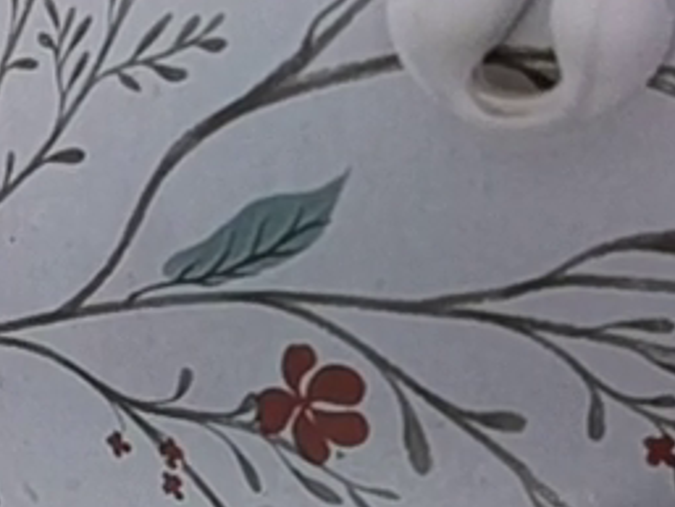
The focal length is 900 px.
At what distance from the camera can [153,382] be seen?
120 mm

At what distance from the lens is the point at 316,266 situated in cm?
10.6

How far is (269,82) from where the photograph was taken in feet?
0.347

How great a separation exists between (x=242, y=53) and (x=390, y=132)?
0.022 metres

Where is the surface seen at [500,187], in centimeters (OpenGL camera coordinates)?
(1.7, 0.7, -9.5)

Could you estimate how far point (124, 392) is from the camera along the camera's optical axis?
0.404 feet

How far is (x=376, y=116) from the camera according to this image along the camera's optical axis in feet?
0.328

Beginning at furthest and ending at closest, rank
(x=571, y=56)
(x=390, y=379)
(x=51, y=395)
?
(x=51, y=395), (x=390, y=379), (x=571, y=56)

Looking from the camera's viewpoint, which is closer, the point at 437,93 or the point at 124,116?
the point at 437,93

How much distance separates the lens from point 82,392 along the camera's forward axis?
0.127m

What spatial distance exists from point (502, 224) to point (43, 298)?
0.231 ft

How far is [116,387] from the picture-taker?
124 millimetres

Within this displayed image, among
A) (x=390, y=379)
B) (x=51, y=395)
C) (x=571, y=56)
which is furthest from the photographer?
(x=51, y=395)

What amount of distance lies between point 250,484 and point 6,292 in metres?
0.049

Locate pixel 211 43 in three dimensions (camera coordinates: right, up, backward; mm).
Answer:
(-16, 26, -109)

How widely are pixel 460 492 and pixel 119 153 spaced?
0.204ft

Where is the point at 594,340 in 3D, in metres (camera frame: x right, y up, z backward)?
(0.027, -0.009, -0.092)

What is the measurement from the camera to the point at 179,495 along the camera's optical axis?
0.121 meters

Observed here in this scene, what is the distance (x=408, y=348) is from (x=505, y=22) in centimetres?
3.9

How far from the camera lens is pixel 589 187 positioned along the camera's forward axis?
90 millimetres

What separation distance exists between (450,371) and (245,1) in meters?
0.051

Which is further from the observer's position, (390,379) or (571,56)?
(390,379)
